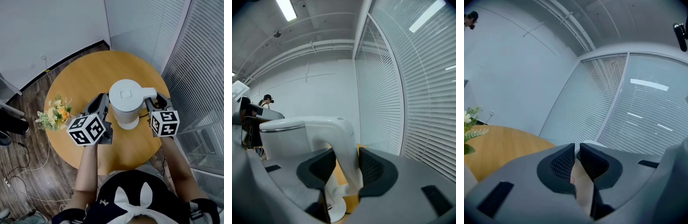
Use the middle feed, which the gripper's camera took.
Is point [359, 81] farther from the camera than point [318, 114], or is it the other way around?
point [318, 114]
Is point [378, 100] farther from the camera than point [313, 75], or is it the other way around?
point [313, 75]
Is point [362, 131] farther from the camera than point [346, 80], or is it the other way around?
point [346, 80]
How far away from the viewer does point [321, 59] sit? Answer in metres. Just the number.
1.50
Not the pixel distance, the real one: how far is point [313, 75] from point [346, 80]? Answer in metres. Just the number.
0.86
